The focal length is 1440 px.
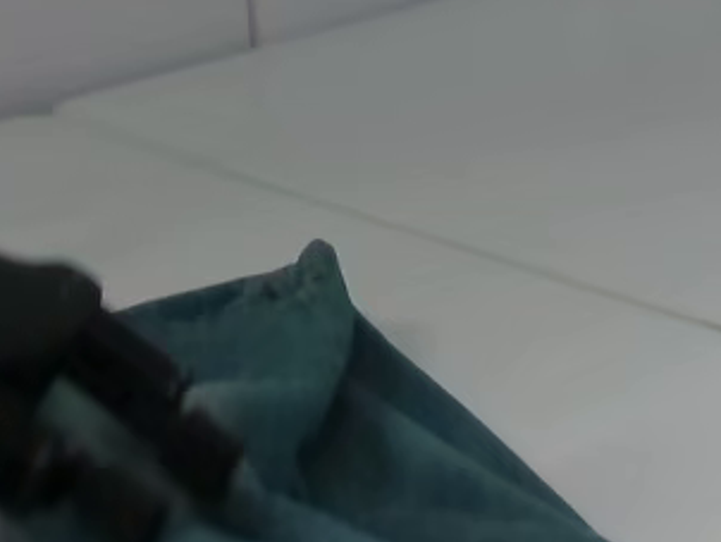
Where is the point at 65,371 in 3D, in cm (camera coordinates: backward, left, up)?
(-42.1, 8.7, -3.0)

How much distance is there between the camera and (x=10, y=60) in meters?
0.991

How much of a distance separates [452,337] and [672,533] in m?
0.166

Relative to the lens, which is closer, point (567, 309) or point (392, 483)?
point (392, 483)

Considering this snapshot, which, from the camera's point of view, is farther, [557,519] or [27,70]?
[27,70]

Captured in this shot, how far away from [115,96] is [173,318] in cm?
47.7

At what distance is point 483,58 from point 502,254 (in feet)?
1.267

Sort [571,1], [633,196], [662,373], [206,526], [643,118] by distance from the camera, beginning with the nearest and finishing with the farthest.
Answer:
[206,526] → [662,373] → [633,196] → [643,118] → [571,1]

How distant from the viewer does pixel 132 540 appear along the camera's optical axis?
1.287 ft

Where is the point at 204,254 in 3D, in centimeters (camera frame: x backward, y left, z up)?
(-72.3, 7.8, 0.8)

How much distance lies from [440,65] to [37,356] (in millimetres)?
682

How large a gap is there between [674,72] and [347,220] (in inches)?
13.02

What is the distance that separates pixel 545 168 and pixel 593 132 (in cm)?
7.2

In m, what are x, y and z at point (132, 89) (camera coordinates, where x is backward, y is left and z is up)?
(-1.037, 0.165, 0.131)

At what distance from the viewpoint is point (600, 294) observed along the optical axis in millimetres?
649

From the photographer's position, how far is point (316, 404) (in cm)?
49.1

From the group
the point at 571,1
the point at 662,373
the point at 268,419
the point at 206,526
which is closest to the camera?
the point at 206,526

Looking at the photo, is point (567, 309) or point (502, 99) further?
point (502, 99)

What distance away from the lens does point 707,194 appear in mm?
760

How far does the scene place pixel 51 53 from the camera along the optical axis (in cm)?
100.9

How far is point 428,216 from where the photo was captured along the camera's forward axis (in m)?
0.757

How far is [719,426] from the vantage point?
0.533 meters

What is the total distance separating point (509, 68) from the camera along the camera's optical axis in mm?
1024
